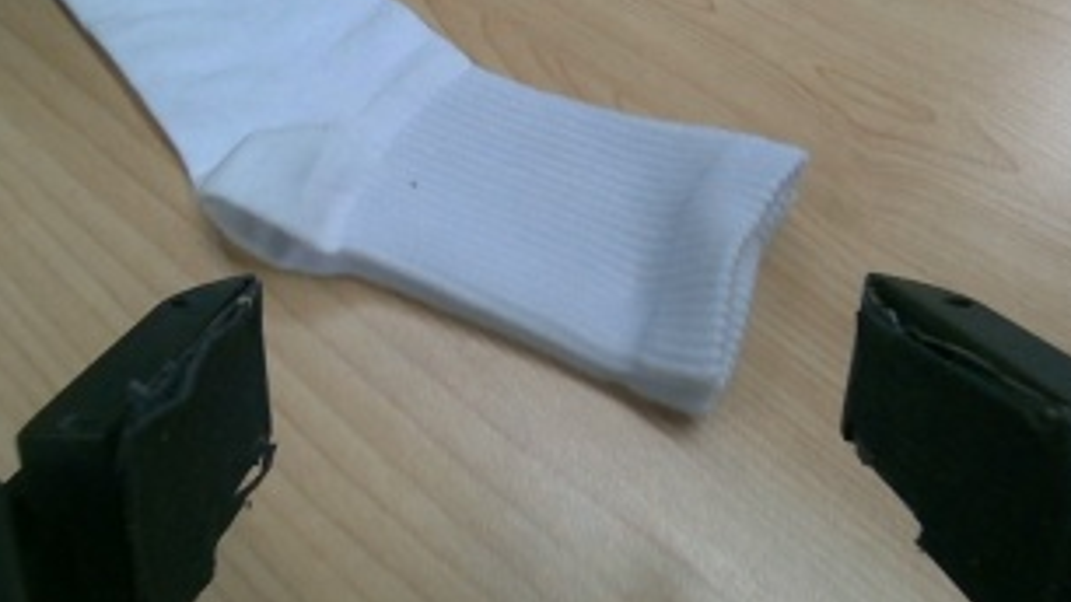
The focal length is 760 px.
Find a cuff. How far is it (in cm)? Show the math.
Pixel: (698, 274)
Edges: (661, 253), (751, 284)
Size in pixels = √((751 - 661)² + (284 - 253)²) = 95 px
Physical size ≈ 2.2 cm
Distance from the camera = focal length · physical size / size in pixels = 760 · 2.2 / 95 = 17.6 cm
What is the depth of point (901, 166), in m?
0.213
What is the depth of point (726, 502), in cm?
17.0
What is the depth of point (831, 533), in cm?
16.6
